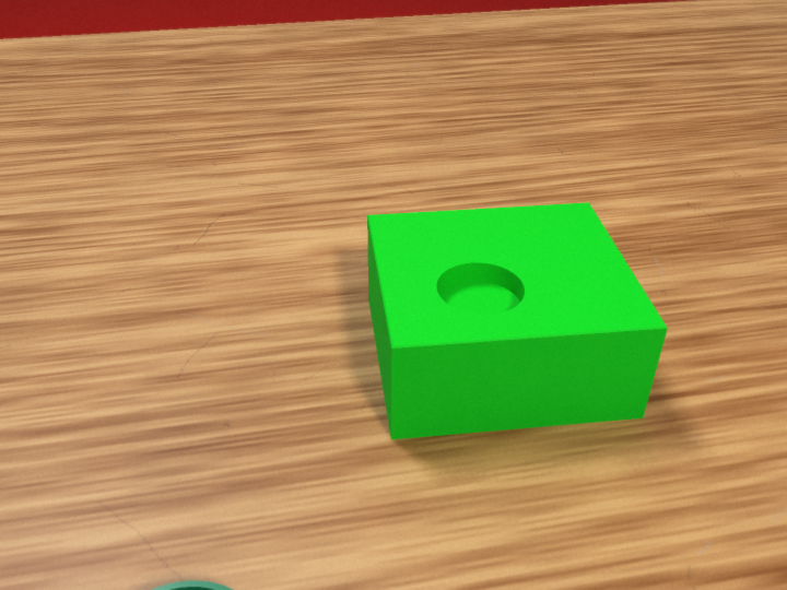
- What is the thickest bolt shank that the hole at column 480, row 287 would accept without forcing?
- 1.1 in
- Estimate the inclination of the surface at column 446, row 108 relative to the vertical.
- 90°
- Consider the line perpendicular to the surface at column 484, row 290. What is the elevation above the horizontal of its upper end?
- 90°
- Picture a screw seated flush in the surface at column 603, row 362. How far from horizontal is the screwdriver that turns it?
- 0°
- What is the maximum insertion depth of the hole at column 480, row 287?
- 0.3 in
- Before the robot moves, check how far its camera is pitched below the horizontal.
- 37°
